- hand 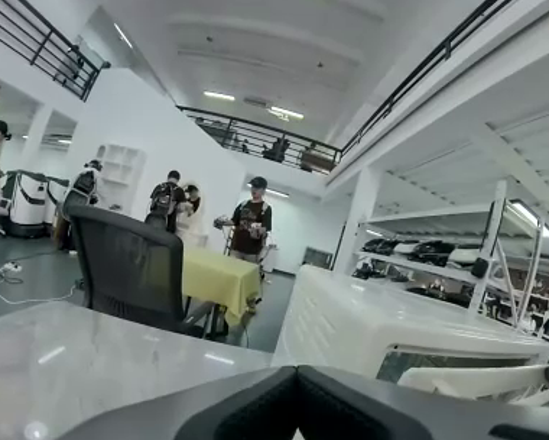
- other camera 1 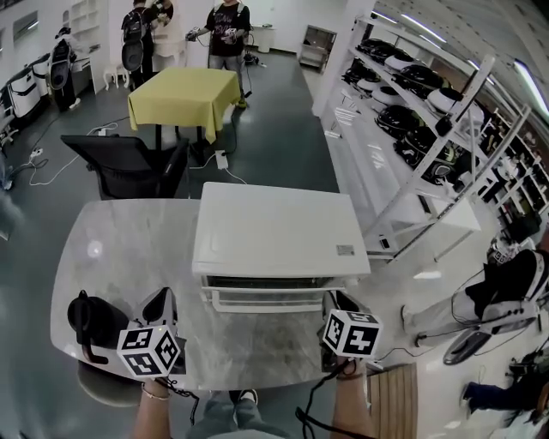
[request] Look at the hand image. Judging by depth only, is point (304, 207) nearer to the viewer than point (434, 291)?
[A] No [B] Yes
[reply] [A] No
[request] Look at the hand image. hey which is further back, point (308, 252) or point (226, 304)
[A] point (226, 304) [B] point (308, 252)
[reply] [B] point (308, 252)
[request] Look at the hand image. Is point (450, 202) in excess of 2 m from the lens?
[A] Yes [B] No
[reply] [A] Yes
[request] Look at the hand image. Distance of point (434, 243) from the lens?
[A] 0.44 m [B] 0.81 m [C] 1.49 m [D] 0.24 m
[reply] [C] 1.49 m
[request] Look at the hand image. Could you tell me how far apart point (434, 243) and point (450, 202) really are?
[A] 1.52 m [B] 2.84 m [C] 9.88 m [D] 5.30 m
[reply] [B] 2.84 m
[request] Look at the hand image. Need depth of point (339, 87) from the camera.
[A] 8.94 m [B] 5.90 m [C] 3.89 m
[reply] [B] 5.90 m
